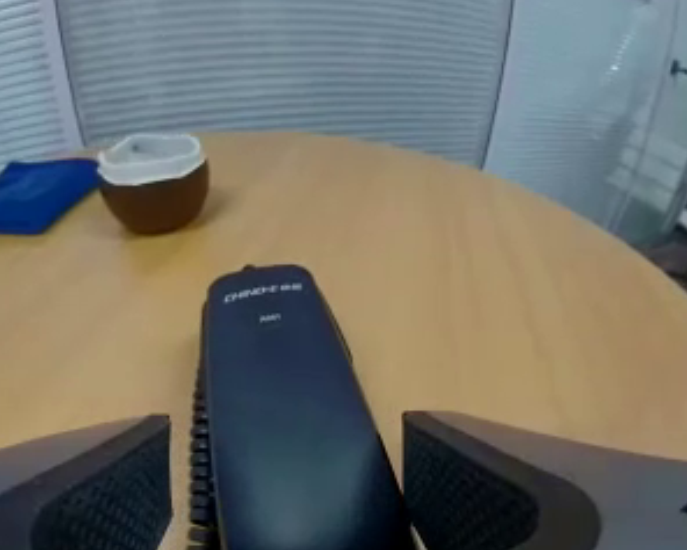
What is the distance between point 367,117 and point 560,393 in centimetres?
74.5

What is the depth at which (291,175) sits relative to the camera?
393 mm

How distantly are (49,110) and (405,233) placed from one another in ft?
2.30

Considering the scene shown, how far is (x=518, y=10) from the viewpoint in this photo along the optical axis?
0.75 metres

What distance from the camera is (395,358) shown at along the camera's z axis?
0.20 m

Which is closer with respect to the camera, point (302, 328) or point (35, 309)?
point (302, 328)

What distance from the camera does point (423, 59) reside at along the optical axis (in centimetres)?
74.7

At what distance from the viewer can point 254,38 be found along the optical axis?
582mm

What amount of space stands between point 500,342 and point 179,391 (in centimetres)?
18.6

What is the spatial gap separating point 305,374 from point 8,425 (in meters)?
0.16

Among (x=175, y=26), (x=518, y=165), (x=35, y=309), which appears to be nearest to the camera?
(x=35, y=309)

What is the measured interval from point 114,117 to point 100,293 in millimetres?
554

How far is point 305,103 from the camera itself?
706 millimetres

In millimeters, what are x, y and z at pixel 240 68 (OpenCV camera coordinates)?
(-196, -414, 607)

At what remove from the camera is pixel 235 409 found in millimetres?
98

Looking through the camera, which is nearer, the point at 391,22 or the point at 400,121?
the point at 391,22

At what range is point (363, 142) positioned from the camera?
1.709 feet

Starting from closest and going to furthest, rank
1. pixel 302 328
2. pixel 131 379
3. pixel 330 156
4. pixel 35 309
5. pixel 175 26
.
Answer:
pixel 302 328, pixel 131 379, pixel 35 309, pixel 330 156, pixel 175 26

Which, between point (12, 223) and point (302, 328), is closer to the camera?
point (302, 328)

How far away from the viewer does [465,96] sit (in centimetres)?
85.3

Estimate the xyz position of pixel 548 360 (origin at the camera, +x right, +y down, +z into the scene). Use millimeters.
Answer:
(125, 53, 202)

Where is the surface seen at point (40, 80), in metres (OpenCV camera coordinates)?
(-0.558, -0.367, 0.447)

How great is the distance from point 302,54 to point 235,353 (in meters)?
0.72
